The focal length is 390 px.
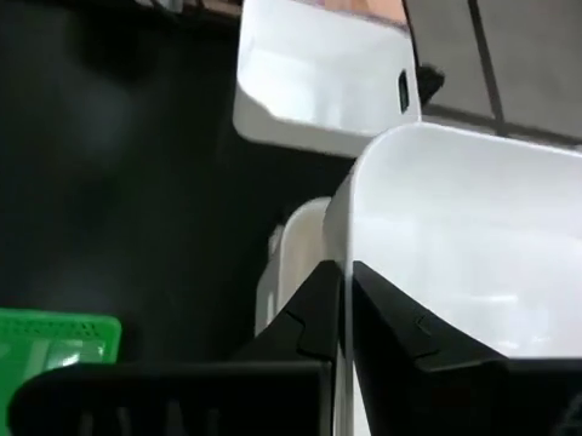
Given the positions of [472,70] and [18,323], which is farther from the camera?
[472,70]

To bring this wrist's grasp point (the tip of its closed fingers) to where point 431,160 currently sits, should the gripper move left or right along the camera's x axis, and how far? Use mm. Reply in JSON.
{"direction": "right", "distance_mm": 39}

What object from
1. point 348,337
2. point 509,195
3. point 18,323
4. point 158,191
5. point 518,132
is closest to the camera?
point 348,337

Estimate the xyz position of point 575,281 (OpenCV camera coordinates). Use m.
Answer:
(0.148, 0.033, 0.196)

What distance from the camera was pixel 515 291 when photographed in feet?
0.616

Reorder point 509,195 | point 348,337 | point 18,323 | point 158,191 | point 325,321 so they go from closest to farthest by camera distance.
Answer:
point 325,321 < point 348,337 < point 509,195 < point 18,323 < point 158,191

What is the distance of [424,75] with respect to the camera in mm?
496

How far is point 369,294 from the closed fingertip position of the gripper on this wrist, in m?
0.027

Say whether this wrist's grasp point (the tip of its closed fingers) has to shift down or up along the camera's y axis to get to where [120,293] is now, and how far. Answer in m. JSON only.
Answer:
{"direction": "down", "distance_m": 0.048}

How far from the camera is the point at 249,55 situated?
0.390 m

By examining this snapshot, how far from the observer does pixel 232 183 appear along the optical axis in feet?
1.367

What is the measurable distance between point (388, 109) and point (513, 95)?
1740 mm

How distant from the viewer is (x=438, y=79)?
51.3cm

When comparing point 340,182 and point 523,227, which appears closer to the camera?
point 523,227

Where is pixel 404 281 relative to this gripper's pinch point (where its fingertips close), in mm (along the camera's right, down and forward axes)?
(35, 10, 68)

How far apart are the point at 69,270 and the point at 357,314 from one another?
0.334 meters

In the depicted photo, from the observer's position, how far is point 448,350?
0.193 feet

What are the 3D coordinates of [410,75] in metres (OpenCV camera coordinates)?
(0.137, -0.163, 0.444)

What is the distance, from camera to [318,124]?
400 millimetres

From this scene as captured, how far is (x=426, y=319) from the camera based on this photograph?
6.9 cm

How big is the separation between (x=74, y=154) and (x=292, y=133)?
0.691 ft

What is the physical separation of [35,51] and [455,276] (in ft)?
1.454

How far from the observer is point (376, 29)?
43.7 cm

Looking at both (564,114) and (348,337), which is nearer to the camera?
(348,337)

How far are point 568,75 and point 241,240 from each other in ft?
7.677

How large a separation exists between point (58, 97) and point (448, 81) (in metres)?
1.694

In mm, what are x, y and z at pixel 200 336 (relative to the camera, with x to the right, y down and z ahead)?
(-81, 107, 360)
